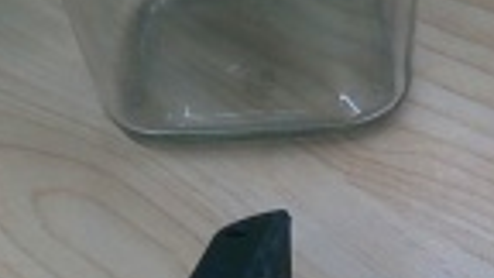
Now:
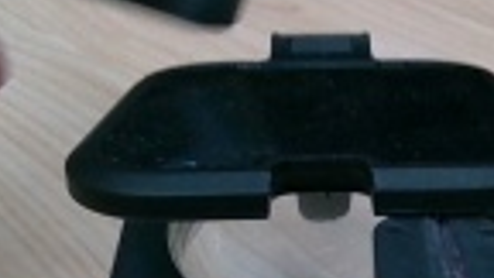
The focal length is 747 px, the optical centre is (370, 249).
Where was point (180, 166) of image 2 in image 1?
moved
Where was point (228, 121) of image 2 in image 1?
out of view
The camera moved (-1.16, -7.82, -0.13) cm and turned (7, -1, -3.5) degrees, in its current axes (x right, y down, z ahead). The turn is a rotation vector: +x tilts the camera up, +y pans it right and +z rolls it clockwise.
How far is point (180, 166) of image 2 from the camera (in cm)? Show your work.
Match in image 1: it moved, so can't triangulate
Depth by eye ≈ 10.3 cm
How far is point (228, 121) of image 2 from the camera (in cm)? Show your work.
Match in image 1: out of view, so can't triangulate
Depth by eye ≈ 12.5 cm
